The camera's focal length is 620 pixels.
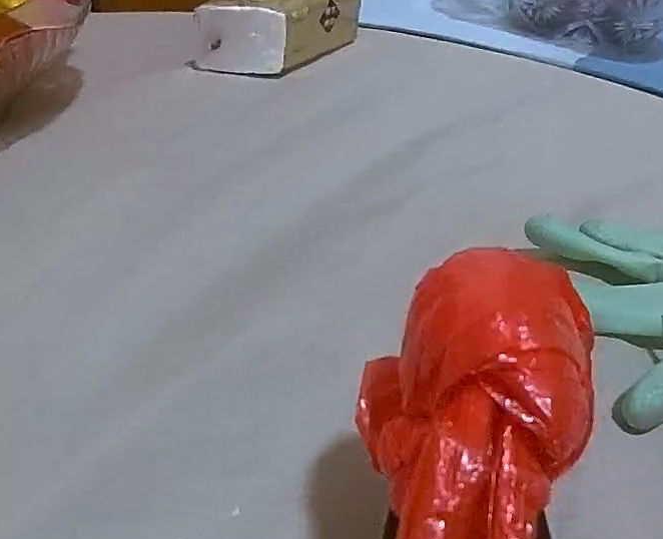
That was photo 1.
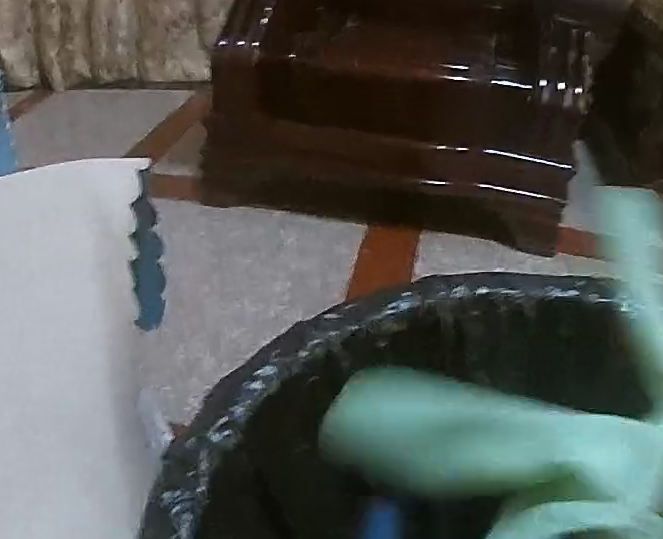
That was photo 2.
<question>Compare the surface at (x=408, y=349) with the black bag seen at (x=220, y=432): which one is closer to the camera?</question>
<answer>the black bag seen at (x=220, y=432)</answer>
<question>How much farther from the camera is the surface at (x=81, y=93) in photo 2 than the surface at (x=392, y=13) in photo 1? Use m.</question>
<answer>1.514 m</answer>
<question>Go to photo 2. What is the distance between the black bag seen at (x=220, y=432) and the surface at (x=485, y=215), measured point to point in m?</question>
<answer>1.234 m</answer>
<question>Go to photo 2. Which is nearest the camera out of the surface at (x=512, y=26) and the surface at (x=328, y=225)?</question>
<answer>the surface at (x=328, y=225)</answer>
